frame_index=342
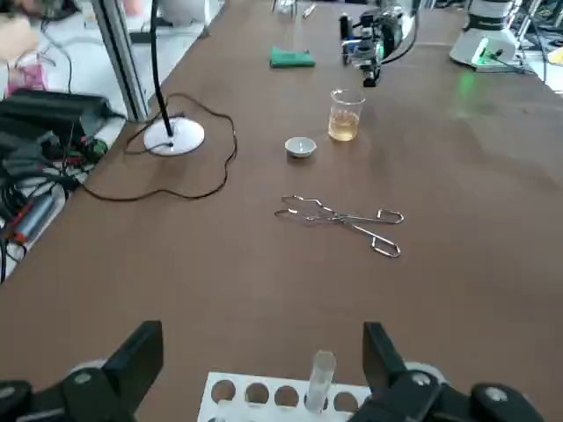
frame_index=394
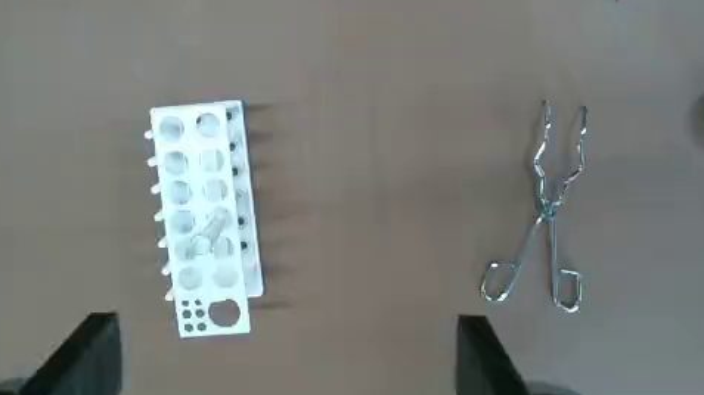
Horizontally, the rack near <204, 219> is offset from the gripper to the left.
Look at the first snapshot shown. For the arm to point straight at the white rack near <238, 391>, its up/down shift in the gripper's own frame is 13.9 centimetres down.
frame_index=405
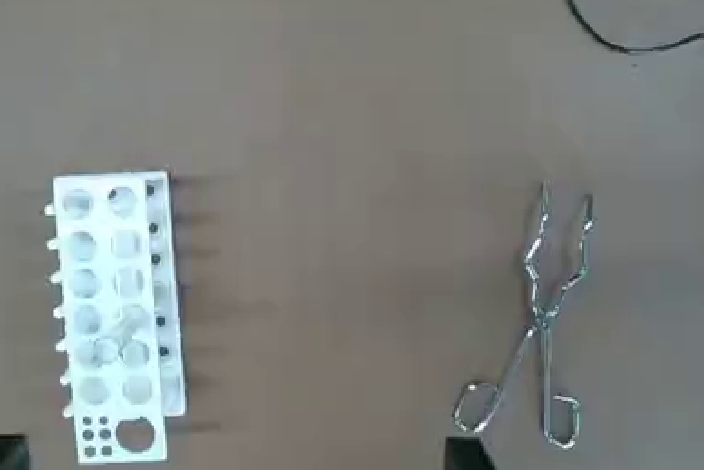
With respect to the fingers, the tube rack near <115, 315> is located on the left.
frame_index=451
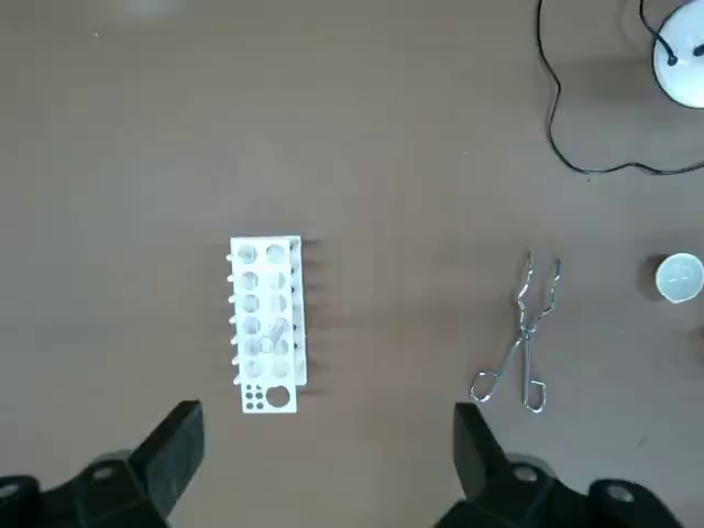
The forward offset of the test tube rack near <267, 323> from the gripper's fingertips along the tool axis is 36.7 centimetres.
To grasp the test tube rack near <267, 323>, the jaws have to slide left.
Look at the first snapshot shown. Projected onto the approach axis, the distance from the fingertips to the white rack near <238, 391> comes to 15.4 centimetres.
